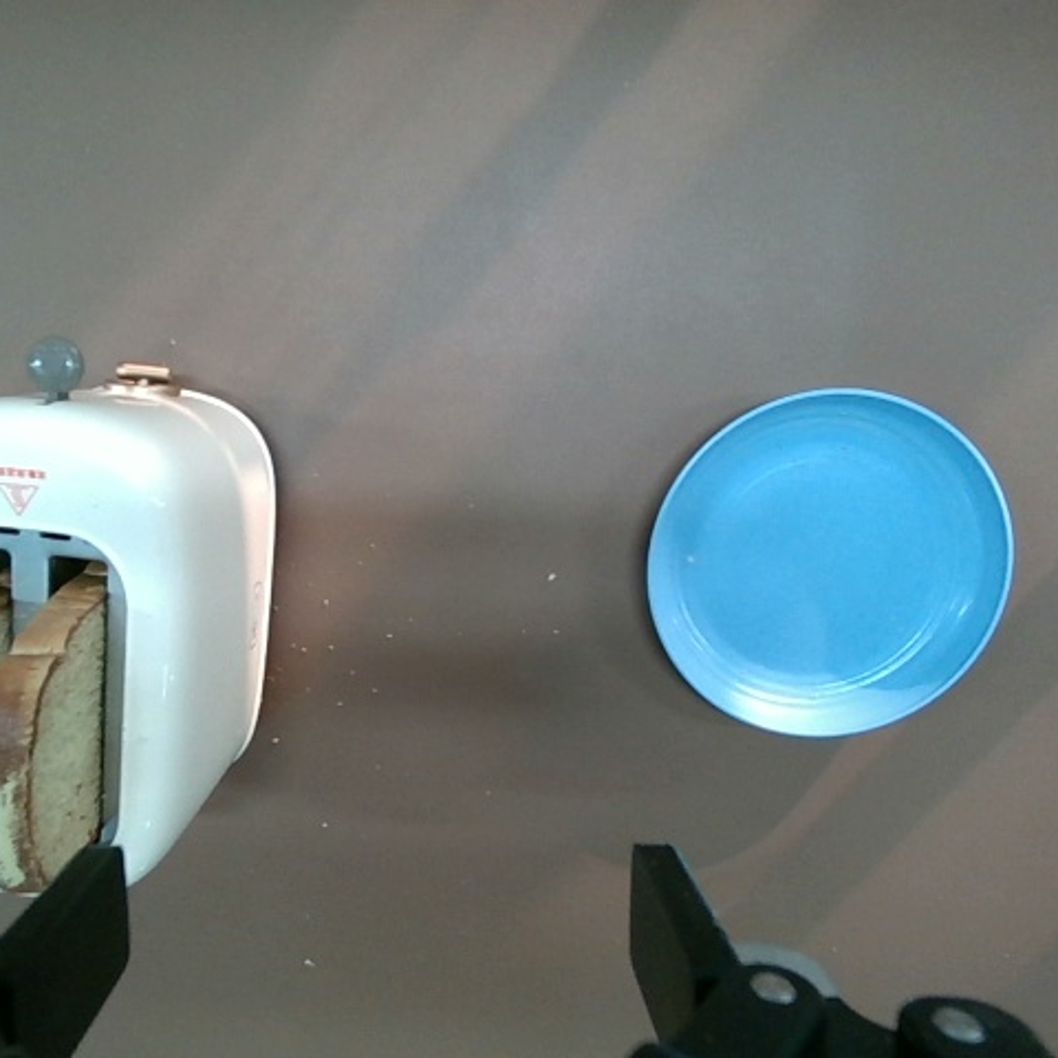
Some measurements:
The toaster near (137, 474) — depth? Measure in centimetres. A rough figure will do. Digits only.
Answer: 35
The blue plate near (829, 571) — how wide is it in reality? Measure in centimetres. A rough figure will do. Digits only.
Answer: 20
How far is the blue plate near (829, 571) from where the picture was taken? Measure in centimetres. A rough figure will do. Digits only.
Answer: 49
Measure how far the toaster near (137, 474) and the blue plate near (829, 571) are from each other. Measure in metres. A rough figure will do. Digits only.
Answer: 0.38
